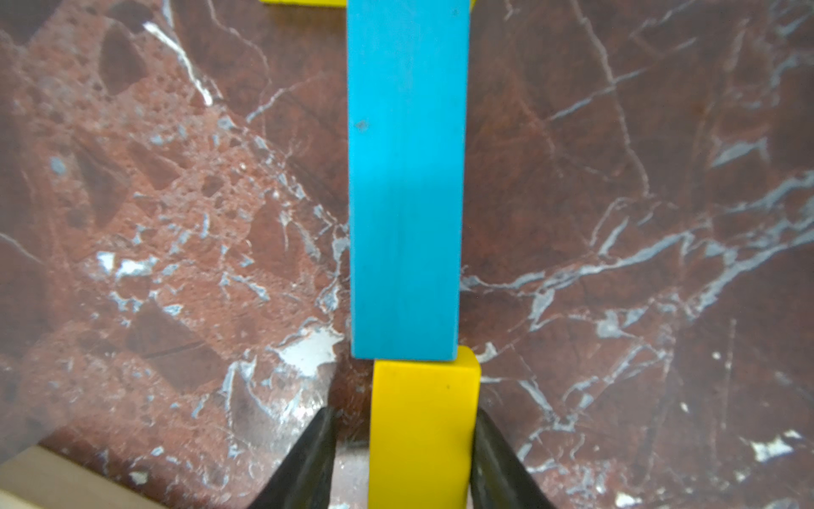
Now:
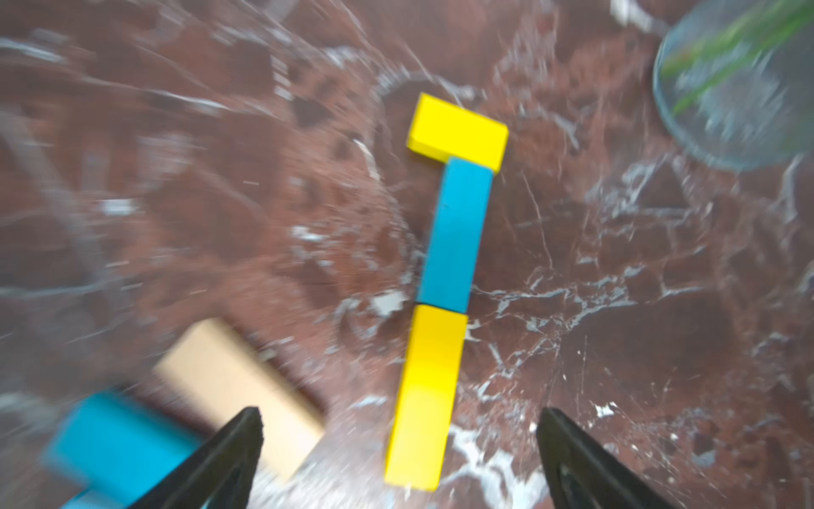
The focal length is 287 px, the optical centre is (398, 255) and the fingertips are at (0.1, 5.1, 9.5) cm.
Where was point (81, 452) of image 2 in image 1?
out of view
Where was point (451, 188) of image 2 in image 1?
[364, 74]
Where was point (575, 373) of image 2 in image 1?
[708, 396]
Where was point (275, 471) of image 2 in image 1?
out of view
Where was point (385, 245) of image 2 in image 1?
[275, 245]
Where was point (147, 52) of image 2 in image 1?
out of view
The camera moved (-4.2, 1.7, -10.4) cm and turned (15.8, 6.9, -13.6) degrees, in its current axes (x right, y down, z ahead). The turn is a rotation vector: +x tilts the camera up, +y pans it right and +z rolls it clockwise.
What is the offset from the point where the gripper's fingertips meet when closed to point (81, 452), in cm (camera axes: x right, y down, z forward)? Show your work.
Match in image 1: out of view, so can't triangulate
Estimated depth ≈ 14.5 cm
Right of the camera ≈ -16.1 cm
Down from the camera ≈ 9.4 cm
From the fingertips = (right, down, depth) - fingertips = (-16.1, 9.4, 14.5) - (0.1, 5.1, 9.5) = (-16.2, 4.3, 5.0) cm
Between the fingers? no
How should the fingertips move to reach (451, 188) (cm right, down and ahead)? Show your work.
Match in image 1: (364, 74)
Lens distortion: small
Corrected for the turn = (364, 74) rotated by (-15.8, -6.9, 13.6) degrees = (365, 162)
Parallax in x = 365 - 451 = -86 px
Pixels from centre = 365 - 398 = -33 px
Depth = (focal length · move right - pixels from centre · move ahead) / parallax = (287 · (-4.2) - (-33) · (-10.4)) / (-86) = (-1205.4 - 343.2) / (-86) = -1548.6 / (-86) = 18.0 cm
Right of the camera ≈ 3.3 cm
Down from the camera ≈ -3.9 cm
From the fingertips = (right, down, depth) - fingertips = (3.3, -3.9, 18.0) - (0.1, 5.1, 9.5) = (3.2, -9.0, 8.5) cm
Between the fingers? no
